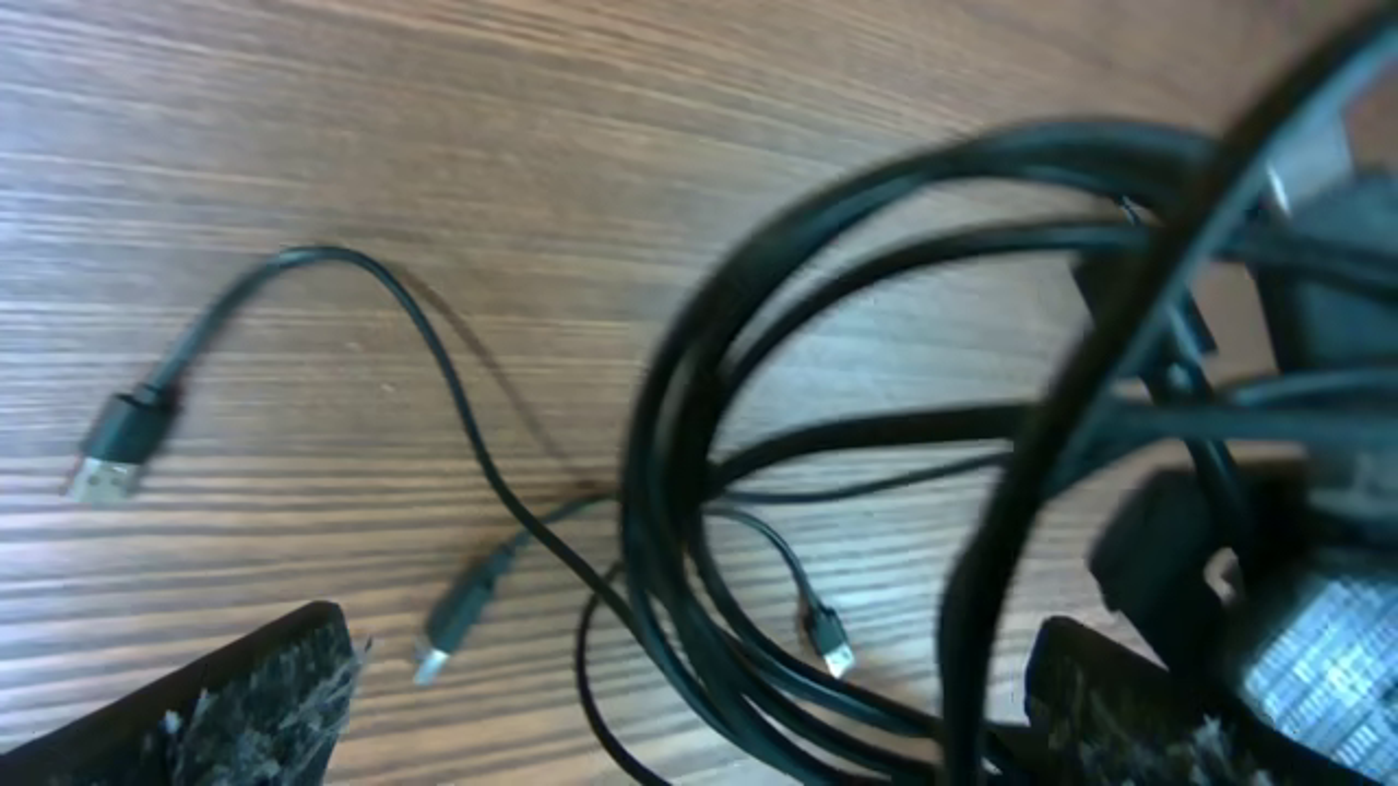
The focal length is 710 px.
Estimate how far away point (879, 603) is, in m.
0.321
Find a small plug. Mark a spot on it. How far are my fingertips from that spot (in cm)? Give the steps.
Where the fingertips would meet: pixel (693, 645), depth ≈ 9.5 cm
Small plug: pixel (134, 424), depth ≈ 17.5 cm
Forward = object depth - fingertip depth = 17.5 - 9.5 = 8.0 cm
Right of the fingertips ≈ -14.0 cm
Down from the fingertips ≈ -2.6 cm
Distance = √(forward² + right² + down²) = √(8.0² + (-14.0)² + (-2.6)²) = 16.3 cm
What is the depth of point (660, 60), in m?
0.227
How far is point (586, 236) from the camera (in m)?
0.227
